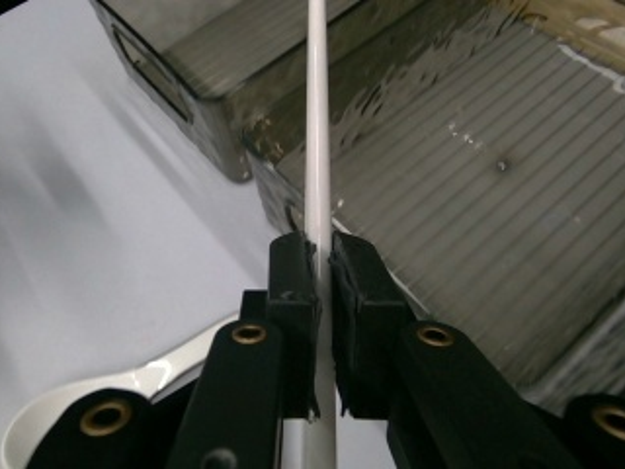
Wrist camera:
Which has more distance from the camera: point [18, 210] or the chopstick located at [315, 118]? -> point [18, 210]
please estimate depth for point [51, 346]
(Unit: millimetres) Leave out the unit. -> 229
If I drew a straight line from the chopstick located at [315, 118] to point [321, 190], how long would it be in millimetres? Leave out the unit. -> 30
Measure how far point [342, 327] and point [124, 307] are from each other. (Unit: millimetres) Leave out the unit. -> 193
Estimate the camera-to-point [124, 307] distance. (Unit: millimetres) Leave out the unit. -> 237
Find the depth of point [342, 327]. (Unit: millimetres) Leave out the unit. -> 85
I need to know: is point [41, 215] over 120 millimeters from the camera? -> yes
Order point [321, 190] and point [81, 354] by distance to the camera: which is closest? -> point [321, 190]
